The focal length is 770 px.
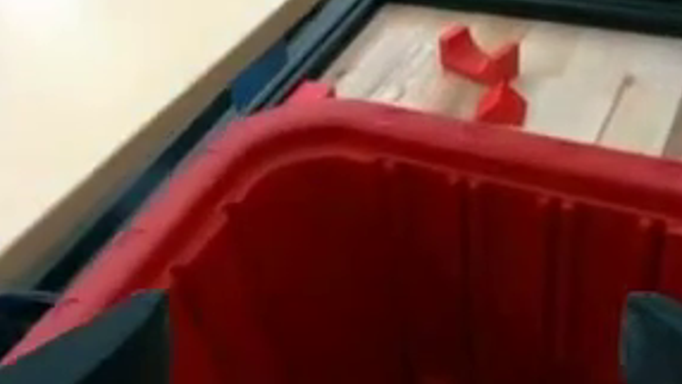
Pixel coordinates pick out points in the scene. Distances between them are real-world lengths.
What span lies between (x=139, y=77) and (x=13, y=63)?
0.144m

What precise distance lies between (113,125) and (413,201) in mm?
379

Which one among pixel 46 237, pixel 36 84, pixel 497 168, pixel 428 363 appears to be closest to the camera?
pixel 497 168

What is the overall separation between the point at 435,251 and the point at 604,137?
32.2cm

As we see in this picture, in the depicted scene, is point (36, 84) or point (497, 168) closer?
point (497, 168)

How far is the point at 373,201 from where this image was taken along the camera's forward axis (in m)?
0.297

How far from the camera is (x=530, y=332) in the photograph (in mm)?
303

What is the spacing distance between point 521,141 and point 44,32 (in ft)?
1.987

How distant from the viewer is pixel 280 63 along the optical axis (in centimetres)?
72.9

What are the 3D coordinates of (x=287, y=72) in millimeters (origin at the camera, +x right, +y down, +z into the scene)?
(-47, -104, 677)

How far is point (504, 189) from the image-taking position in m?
0.264

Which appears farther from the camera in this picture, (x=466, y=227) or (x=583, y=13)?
(x=583, y=13)

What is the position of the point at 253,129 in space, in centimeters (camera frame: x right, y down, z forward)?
(-3.3, -2.3, 29.1)

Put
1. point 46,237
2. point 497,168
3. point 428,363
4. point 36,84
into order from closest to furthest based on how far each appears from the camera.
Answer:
point 497,168, point 428,363, point 46,237, point 36,84

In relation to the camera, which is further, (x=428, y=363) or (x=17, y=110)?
(x=17, y=110)

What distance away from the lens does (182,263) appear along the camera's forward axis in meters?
0.261

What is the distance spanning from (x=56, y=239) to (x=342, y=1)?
14.58 inches

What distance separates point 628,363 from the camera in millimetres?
107

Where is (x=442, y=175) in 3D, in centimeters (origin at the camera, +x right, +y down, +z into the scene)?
(3.6, -0.6, 27.4)

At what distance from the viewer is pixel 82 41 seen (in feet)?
2.338

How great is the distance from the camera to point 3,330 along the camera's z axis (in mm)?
491

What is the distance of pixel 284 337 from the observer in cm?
32.5

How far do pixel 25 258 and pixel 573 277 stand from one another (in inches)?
15.38
